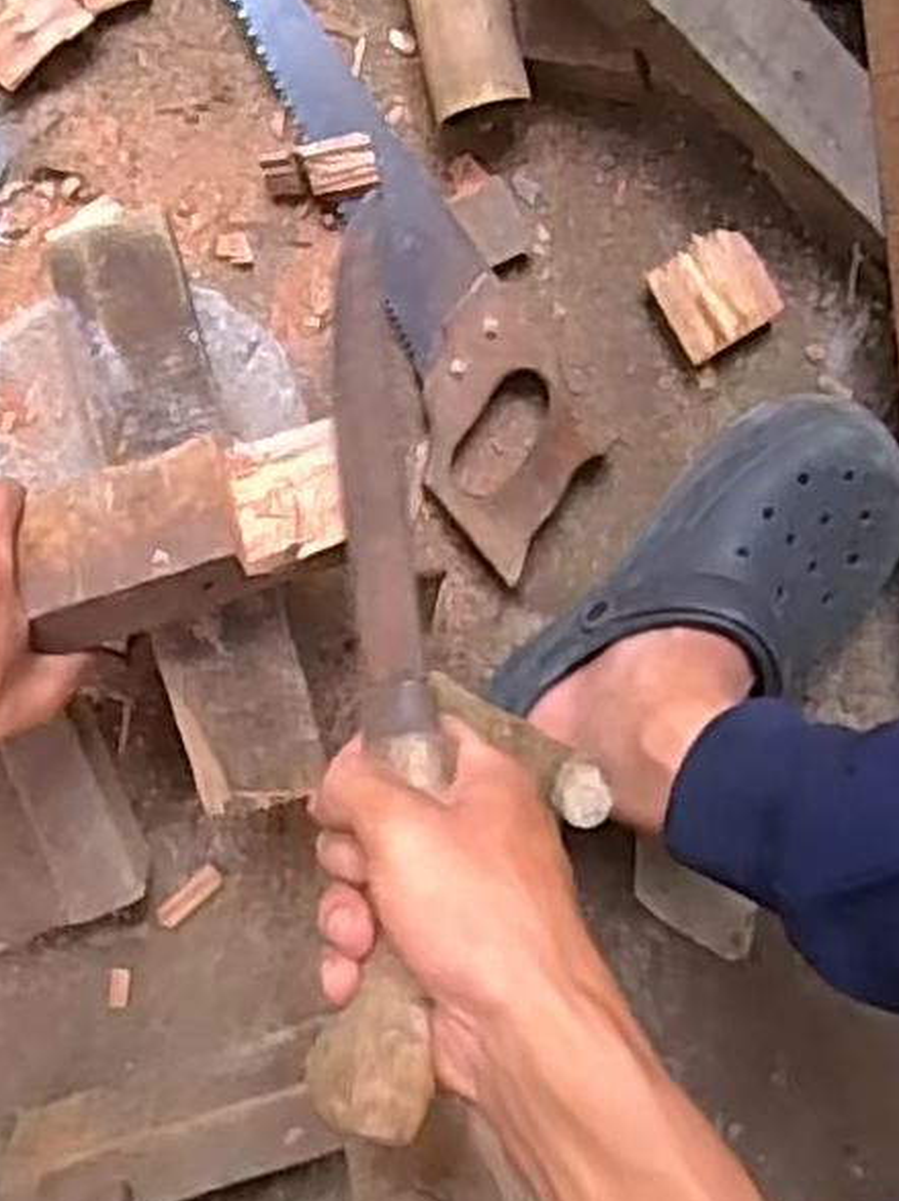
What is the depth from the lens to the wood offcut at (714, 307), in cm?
69.7
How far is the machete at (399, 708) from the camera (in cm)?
46.9
